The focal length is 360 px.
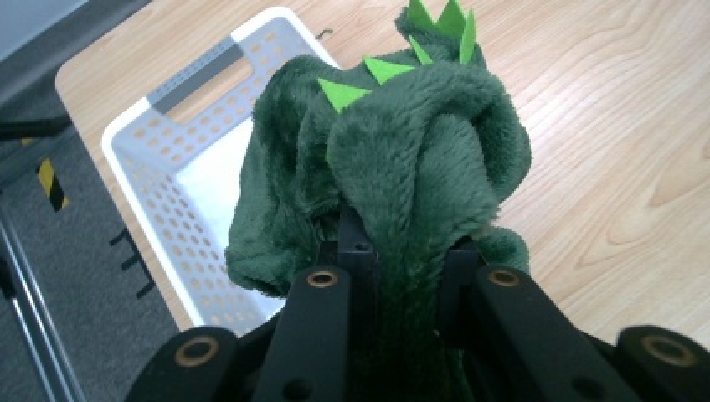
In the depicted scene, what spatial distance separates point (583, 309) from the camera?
0.26 meters

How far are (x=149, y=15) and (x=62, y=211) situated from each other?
917 mm

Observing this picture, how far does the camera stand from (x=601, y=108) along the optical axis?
29.2 cm

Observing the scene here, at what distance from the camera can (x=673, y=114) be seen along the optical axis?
0.926 ft

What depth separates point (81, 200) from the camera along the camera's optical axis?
1030 millimetres

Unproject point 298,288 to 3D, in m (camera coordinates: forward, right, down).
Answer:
(0.071, -0.011, 0.017)

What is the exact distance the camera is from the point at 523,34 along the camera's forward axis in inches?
12.57

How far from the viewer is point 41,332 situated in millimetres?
953

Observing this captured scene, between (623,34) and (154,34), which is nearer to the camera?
(623,34)

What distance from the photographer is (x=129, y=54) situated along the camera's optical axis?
15.01 inches

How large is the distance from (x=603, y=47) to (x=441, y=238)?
32.5 cm

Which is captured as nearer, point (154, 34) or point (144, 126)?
point (144, 126)

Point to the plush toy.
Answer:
(419, 168)

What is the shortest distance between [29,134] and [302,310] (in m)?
1.35

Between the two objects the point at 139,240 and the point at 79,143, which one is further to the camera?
the point at 79,143

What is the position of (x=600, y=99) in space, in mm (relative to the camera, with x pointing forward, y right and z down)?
(294, 200, -83)

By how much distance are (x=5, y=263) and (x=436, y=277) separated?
4.470ft

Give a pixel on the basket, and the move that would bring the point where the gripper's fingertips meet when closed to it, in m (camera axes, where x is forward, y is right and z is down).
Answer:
(158,151), offset (0.188, -0.174, -0.049)

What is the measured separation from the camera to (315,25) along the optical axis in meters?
0.35
